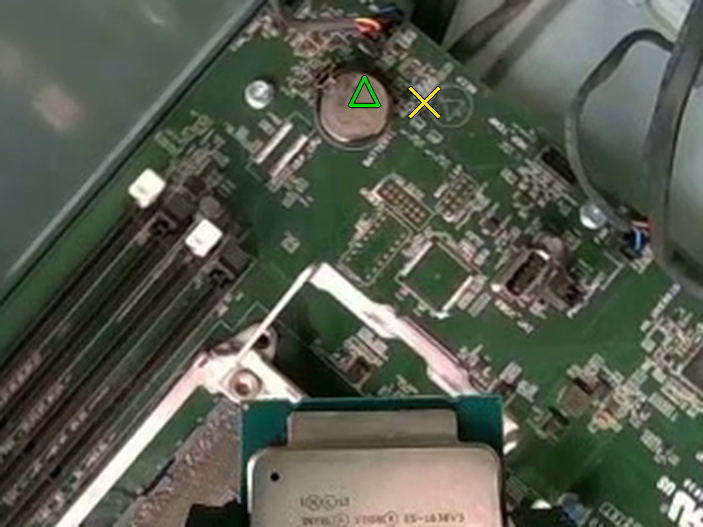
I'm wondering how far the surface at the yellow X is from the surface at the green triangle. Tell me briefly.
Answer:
About 0.018 meters apart.
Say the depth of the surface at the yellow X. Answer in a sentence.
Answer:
The depth is 0.260 meters.
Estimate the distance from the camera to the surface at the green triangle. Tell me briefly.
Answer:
Close to 0.255 meters.
